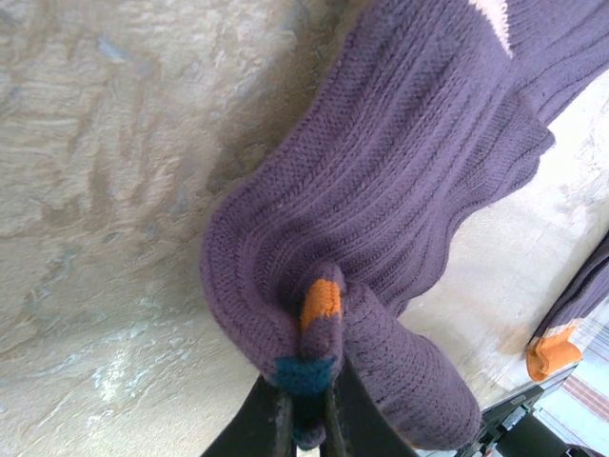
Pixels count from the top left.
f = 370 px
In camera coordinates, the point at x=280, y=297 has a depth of 9 centimetres.
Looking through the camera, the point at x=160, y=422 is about 11 centimetres away.
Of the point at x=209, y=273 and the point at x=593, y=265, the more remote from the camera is the point at x=593, y=265.
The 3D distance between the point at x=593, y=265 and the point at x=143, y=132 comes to 36 centimetres.
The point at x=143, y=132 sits 7 centimetres from the camera.
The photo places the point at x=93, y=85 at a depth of 6 centimetres.
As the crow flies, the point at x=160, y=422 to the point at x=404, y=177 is 10 centimetres.
